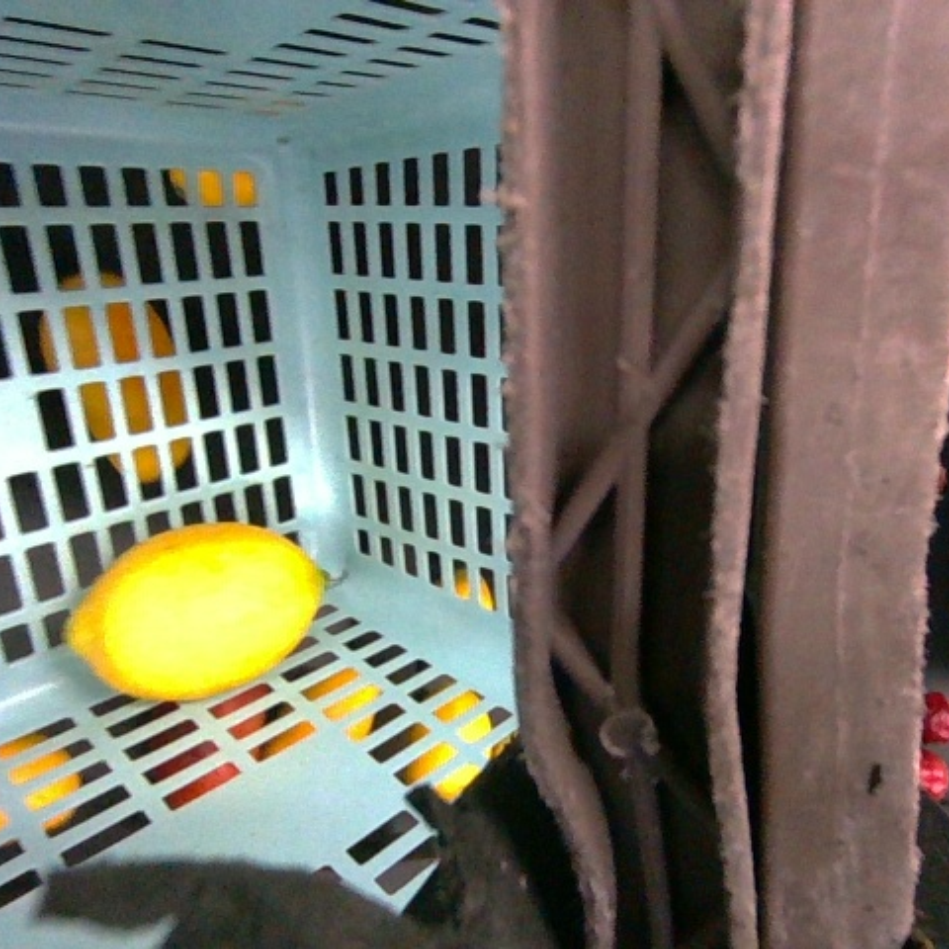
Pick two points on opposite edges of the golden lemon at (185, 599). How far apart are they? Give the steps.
Actual size ~ 6.7 cm
Opposite edges: (135, 548), (262, 676)
Size in pixels = sqrt((262 - 135)**2 + (676 - 548)**2) = 180 px
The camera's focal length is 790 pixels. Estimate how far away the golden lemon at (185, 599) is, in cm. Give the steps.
Distance = focal length * actual size / size in pixels = 790 * 6.7 / 180 = 29.4 cm
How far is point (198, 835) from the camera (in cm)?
24.2
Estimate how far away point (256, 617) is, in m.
0.30
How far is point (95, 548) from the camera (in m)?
0.30
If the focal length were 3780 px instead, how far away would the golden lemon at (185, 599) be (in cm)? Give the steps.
Distance = focal length * actual size / size in pixels = 3780 * 6.7 / 180 = 140.7 cm
